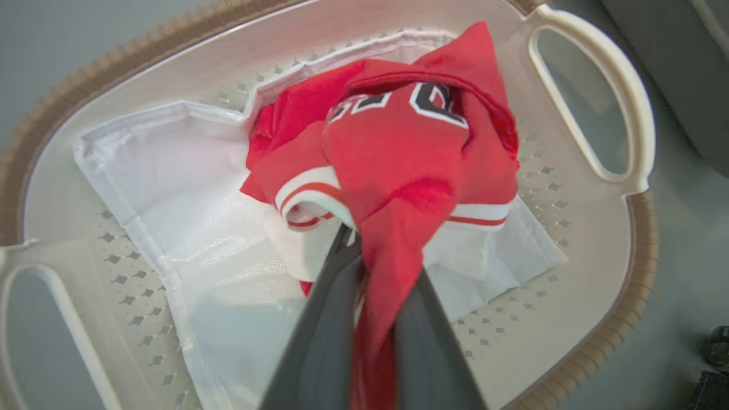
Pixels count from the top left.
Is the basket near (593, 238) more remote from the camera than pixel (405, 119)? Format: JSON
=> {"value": true}
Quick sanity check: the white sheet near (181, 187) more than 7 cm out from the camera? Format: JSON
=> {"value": true}
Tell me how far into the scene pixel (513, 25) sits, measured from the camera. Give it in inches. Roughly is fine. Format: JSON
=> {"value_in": 6}
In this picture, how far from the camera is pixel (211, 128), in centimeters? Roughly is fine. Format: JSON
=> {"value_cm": 17}
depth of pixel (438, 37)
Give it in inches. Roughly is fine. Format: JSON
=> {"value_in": 7}
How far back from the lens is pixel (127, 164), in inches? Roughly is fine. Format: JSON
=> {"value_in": 6}
